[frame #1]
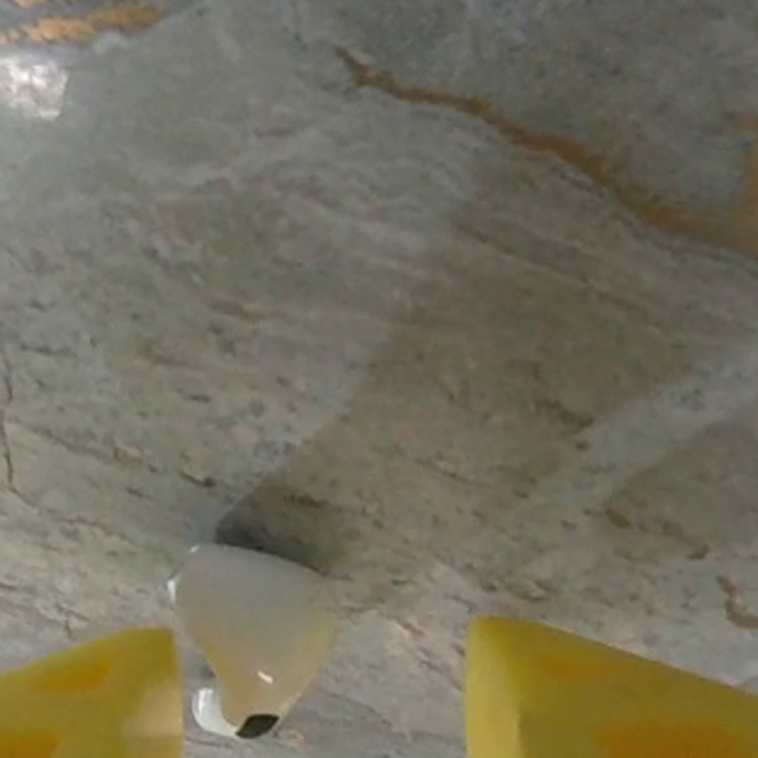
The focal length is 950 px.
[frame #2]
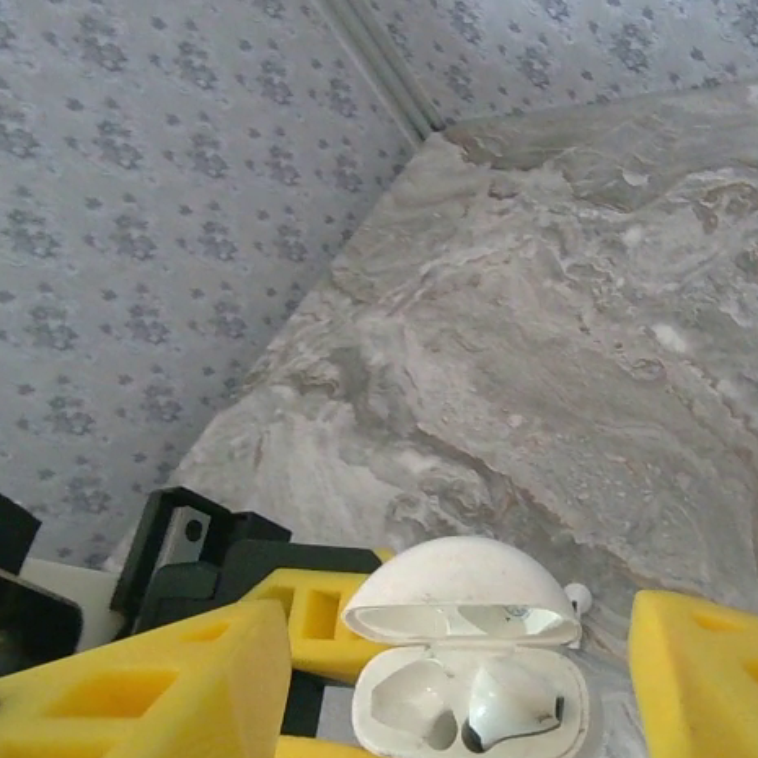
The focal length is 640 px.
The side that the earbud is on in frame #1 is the left.
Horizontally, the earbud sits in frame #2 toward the right.
